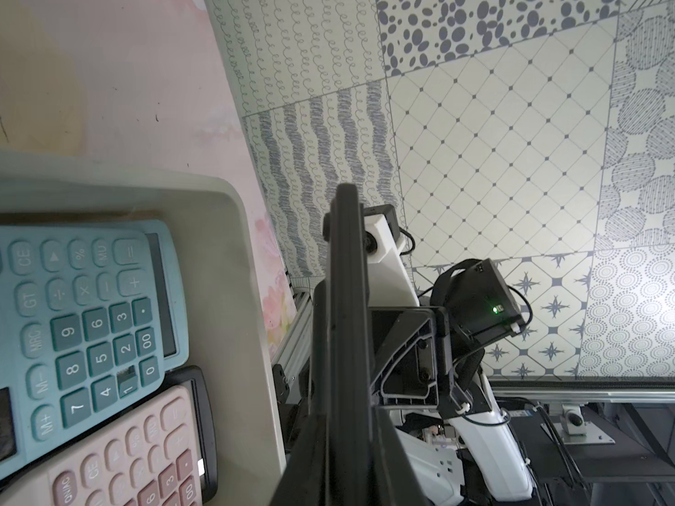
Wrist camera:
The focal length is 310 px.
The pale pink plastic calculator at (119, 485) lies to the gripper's left.
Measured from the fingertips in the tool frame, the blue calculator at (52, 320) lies 7 inches left, 1 inch down and 3 inches forward.
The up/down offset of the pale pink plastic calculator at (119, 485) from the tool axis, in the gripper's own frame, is 5 inches down.
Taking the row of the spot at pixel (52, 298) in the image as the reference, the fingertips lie below it.
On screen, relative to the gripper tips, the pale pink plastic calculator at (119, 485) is lower.
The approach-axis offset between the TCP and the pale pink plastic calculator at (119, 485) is 2 inches.
